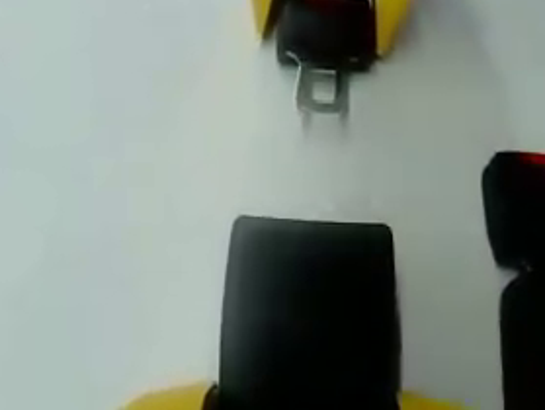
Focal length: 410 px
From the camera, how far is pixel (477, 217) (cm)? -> Approx. 15.8 cm.
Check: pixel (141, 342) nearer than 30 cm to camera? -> Yes.
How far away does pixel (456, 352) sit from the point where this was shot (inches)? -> Approx. 5.1 in.
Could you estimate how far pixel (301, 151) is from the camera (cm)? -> Approx. 17.8 cm.
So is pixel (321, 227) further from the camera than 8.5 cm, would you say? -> Yes.
